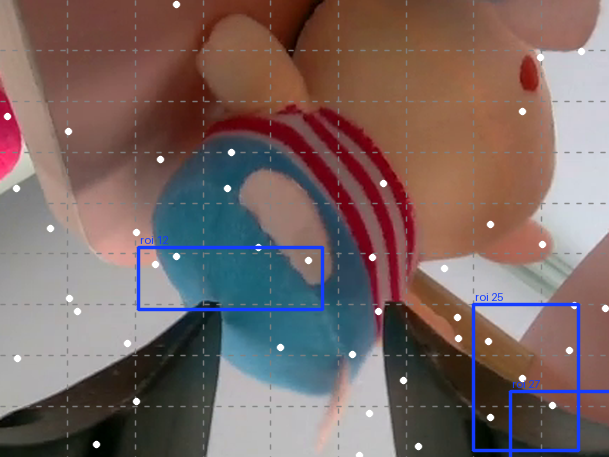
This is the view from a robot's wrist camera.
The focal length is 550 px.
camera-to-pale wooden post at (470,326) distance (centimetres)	23.5
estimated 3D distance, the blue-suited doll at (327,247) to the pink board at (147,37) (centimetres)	6.5
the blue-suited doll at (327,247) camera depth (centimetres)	13.3
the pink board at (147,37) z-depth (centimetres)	13.0
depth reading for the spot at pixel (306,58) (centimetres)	18.1
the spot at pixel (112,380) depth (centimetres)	9.1
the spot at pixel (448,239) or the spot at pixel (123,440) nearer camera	spot at pixel (123,440)
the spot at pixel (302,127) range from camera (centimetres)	14.9
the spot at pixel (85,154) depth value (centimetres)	14.0
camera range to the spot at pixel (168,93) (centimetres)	15.3
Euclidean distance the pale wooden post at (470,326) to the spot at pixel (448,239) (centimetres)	7.0
